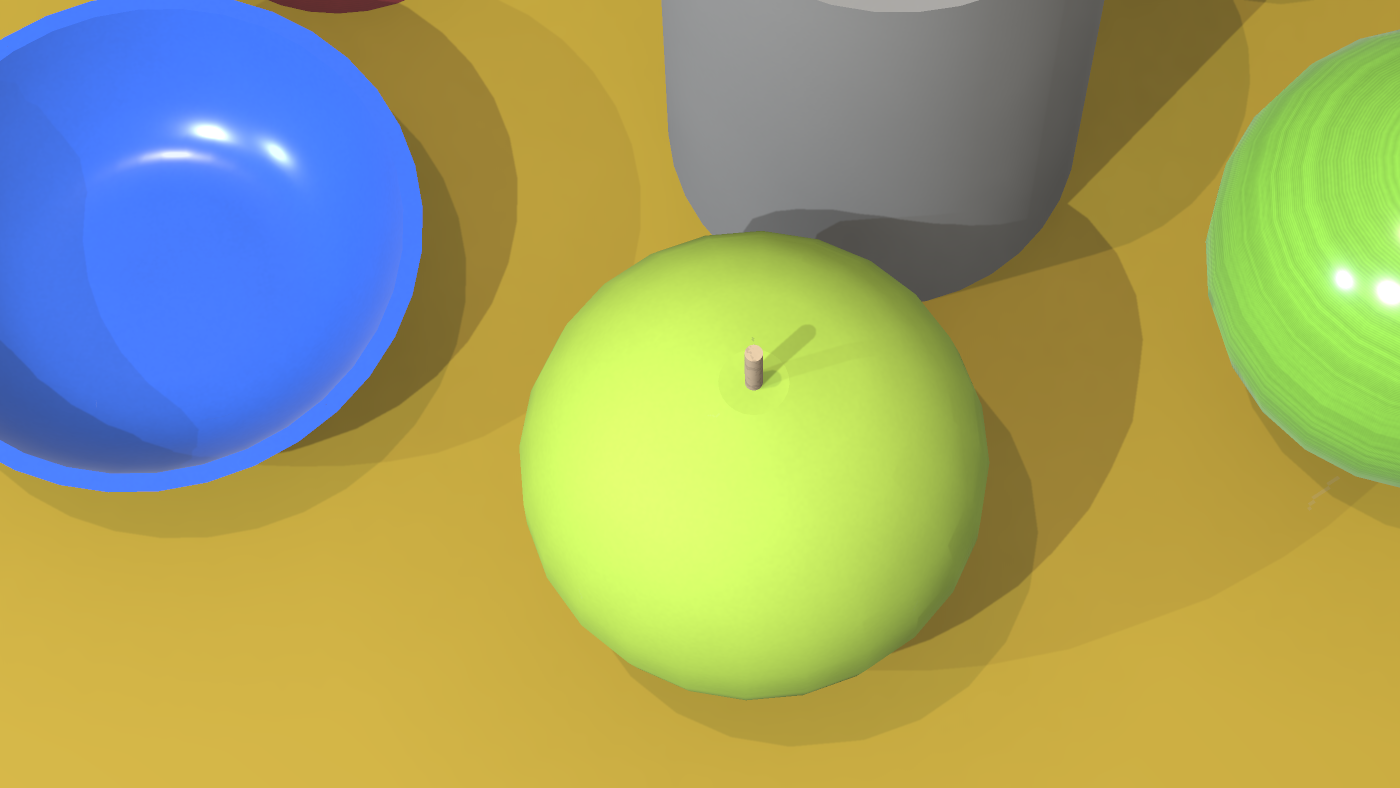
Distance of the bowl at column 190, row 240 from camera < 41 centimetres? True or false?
False.

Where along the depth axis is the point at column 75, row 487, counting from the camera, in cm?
53.0 centimetres.

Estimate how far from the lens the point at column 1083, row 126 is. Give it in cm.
55.2 centimetres.

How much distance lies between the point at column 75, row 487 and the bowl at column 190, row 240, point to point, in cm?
4.4 centimetres.

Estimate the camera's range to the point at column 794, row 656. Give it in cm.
47.5 centimetres.

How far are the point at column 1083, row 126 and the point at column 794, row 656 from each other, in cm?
12.2 centimetres.

